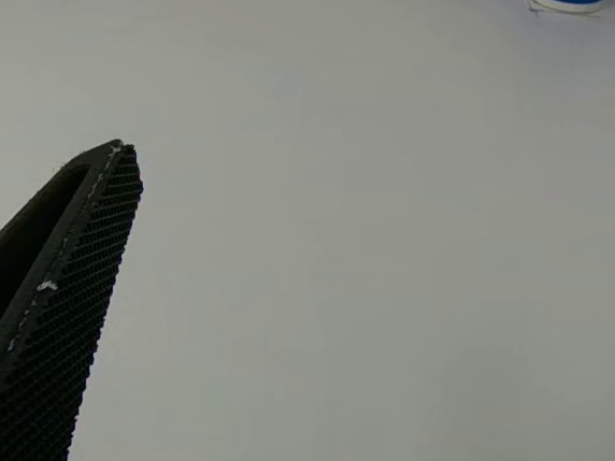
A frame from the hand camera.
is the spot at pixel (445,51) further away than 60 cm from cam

No.

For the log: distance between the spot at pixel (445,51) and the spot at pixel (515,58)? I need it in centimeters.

4.5

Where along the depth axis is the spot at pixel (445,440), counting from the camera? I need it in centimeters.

23.9

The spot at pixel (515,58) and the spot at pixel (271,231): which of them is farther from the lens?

spot at pixel (515,58)

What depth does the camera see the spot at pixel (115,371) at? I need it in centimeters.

25.6

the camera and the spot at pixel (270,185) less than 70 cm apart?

Yes.

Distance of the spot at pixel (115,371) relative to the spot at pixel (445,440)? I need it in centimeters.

11.8

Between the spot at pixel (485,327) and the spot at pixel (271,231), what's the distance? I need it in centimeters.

10.0

